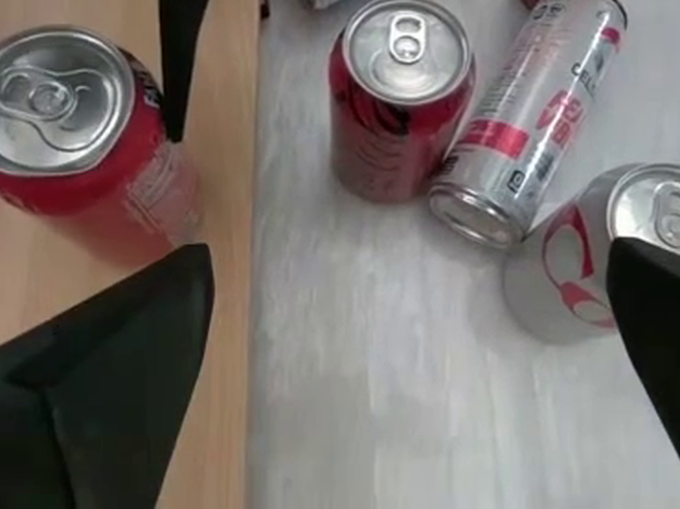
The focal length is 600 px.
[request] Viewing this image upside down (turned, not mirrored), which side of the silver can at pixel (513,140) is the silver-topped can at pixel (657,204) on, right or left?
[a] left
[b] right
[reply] a
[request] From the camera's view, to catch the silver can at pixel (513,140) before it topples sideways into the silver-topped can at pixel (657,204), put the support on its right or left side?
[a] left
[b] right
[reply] b
